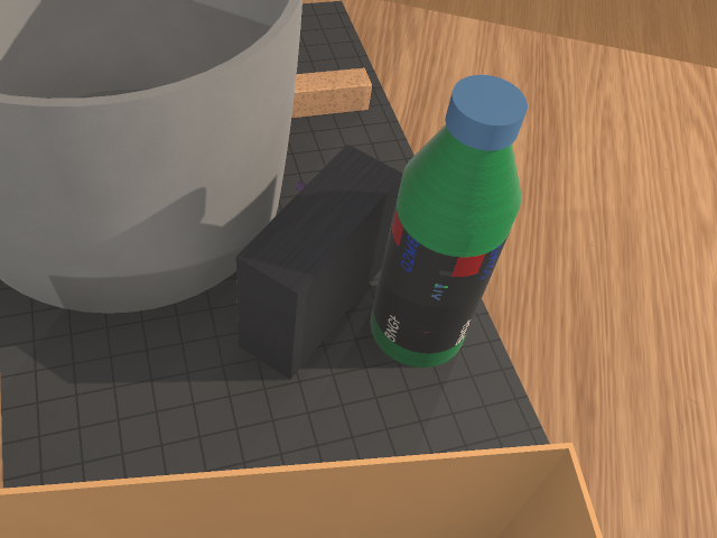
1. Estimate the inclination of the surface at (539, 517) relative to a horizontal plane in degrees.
90 deg
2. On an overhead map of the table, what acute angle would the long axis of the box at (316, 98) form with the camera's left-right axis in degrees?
16 deg
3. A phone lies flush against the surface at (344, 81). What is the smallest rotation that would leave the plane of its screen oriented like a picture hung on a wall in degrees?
88 deg
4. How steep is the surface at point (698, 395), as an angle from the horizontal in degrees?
0 deg
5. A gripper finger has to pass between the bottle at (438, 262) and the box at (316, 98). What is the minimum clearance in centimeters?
15.1 cm
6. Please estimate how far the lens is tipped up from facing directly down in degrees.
38 deg
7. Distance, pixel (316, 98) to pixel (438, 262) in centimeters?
21.4 cm
